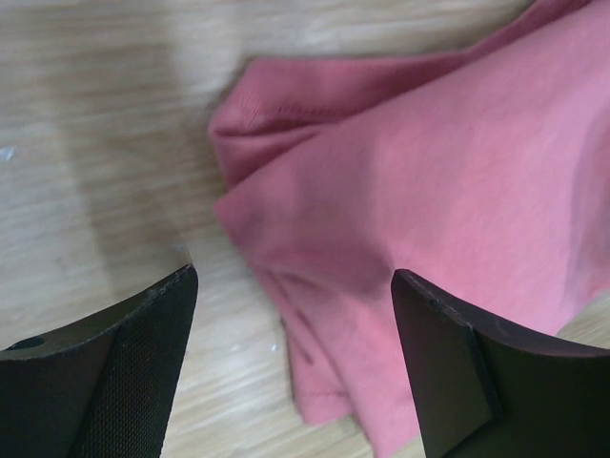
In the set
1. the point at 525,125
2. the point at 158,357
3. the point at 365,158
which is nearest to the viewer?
the point at 158,357

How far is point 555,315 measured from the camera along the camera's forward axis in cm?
23.4

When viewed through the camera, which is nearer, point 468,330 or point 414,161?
point 468,330

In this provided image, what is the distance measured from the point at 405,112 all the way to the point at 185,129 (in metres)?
0.079

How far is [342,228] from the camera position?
0.480 ft

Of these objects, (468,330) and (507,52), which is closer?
(468,330)

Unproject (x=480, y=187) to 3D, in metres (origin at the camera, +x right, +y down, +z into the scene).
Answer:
(0.077, -0.019, 0.165)

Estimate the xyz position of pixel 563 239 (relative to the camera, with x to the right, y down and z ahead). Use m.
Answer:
(0.146, 0.004, 0.209)

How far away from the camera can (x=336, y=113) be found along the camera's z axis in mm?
143

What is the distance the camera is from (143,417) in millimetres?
98

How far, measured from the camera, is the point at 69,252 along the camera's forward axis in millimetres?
129

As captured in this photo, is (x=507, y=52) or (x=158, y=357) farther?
(x=507, y=52)

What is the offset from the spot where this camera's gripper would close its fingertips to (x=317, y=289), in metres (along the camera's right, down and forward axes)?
(0.008, 0.006, 0.009)

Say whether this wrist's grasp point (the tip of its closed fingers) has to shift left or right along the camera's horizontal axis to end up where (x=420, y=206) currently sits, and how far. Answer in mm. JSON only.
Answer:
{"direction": "right", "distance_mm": 51}

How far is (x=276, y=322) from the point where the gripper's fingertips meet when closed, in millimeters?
41

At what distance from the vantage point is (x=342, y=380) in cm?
18.1

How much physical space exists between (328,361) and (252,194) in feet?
0.303

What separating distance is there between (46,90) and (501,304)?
0.222 meters

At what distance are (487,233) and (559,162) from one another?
0.051 meters

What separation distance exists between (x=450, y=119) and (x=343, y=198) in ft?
0.171

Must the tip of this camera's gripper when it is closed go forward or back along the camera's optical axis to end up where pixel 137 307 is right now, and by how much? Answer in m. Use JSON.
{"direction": "back", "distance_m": 0.049}

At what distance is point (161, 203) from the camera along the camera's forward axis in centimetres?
13.5

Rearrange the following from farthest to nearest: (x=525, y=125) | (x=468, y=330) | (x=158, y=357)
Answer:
(x=525, y=125) > (x=158, y=357) > (x=468, y=330)

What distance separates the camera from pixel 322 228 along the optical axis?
0.145m

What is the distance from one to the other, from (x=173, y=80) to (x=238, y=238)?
5.7cm

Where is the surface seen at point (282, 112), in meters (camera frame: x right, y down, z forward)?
(-0.008, -0.043, 0.135)

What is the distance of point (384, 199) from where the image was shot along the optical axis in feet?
0.480
